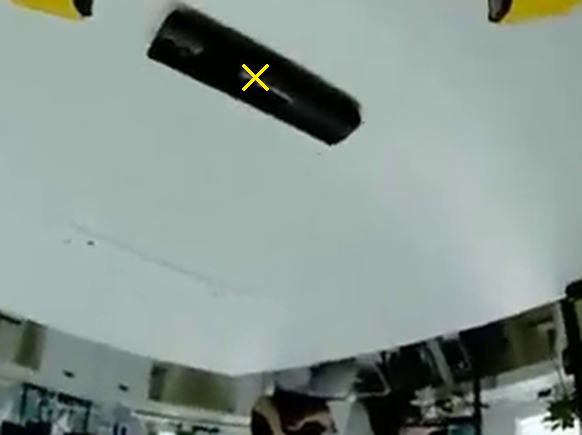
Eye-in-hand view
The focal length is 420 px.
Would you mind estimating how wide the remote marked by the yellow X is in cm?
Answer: About 3.7 cm, judging by the image.
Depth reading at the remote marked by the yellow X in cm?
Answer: Its depth is about 25.0 cm.
